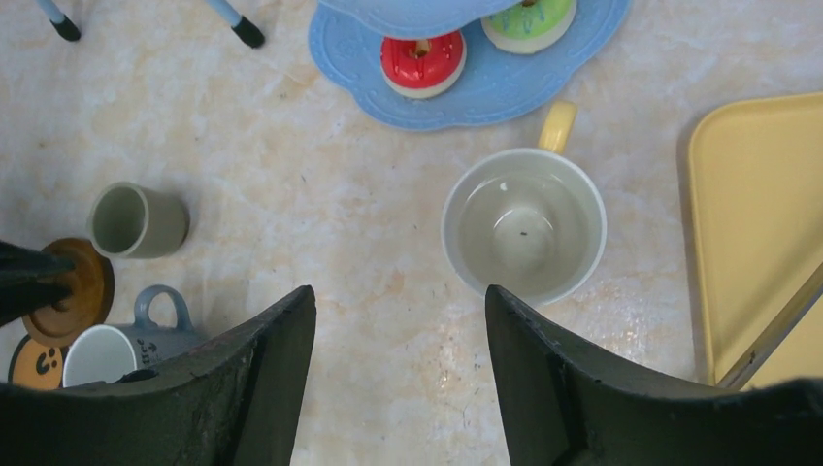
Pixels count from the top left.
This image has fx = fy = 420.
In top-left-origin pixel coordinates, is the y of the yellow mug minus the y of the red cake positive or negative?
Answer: positive
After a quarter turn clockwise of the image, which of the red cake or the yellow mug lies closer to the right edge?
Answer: the red cake
